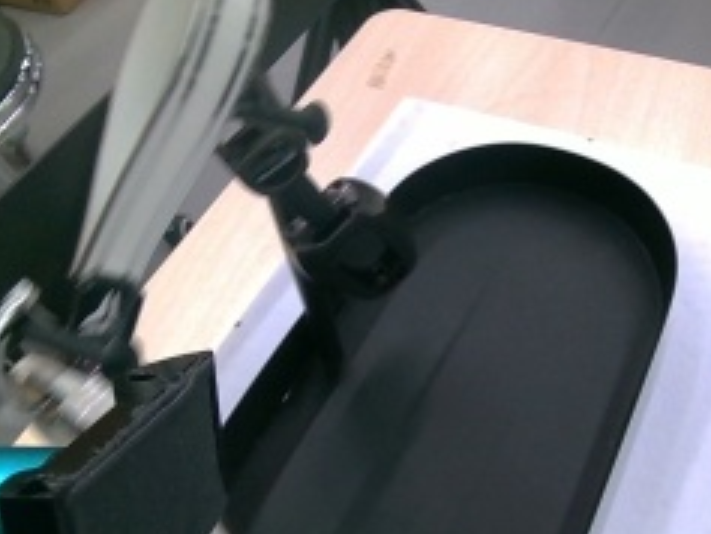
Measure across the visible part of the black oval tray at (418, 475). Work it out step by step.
Physical span ≈ 15.1 cm
Edge pixels: (288, 385), (594, 501)
Span in pixels = √((594 - 288)² + (501 - 385)²) = 327 px
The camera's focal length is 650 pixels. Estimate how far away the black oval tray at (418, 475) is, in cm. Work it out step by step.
Depth = focal length · physical span / span in pixels = 650 · 15.1 / 327 = 30.0 cm
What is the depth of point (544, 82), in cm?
45.4
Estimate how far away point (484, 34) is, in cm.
48.8
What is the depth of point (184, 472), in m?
0.087
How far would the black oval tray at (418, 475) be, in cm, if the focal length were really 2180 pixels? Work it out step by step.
Depth = focal length · physical span / span in pixels = 2180 · 15.1 / 327 = 100.7 cm
